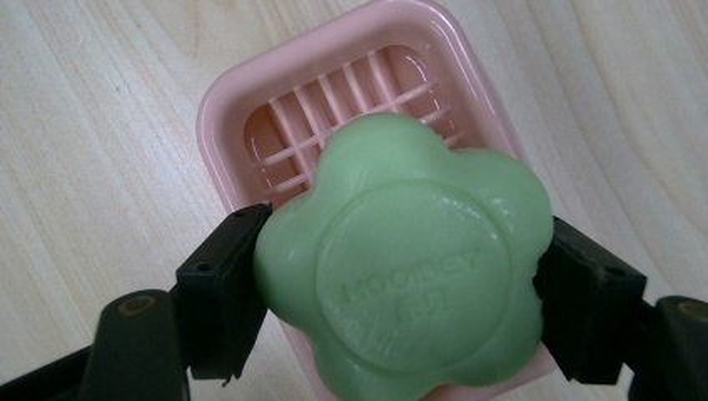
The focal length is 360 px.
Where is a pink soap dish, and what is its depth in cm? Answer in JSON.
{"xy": [384, 60], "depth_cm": 11.5}
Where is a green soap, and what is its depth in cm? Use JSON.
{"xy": [399, 253], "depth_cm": 6.8}
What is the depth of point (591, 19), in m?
0.131
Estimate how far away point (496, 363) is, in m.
0.073
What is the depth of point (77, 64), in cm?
13.7
